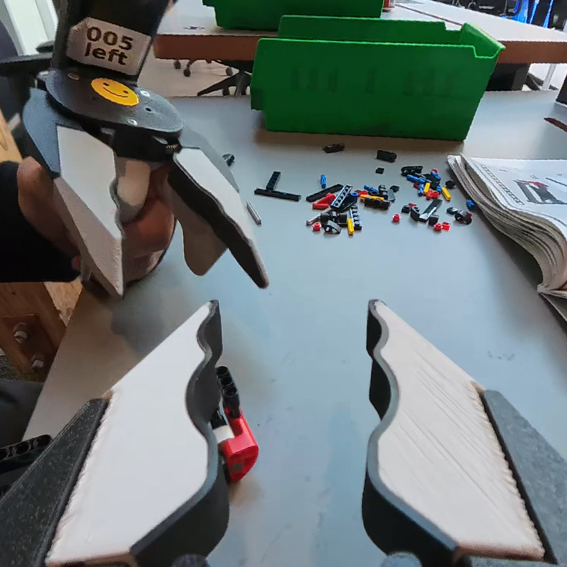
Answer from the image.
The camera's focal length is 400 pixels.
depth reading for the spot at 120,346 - 25.8 centimeters.
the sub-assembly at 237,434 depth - 18.0 centimeters.
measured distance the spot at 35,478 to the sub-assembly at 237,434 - 11.8 centimeters.
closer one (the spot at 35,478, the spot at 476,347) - The spot at 35,478.
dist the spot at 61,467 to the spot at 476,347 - 24.7 centimeters.
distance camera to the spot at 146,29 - 25.1 centimeters.
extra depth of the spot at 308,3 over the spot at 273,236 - 34.9 centimeters.
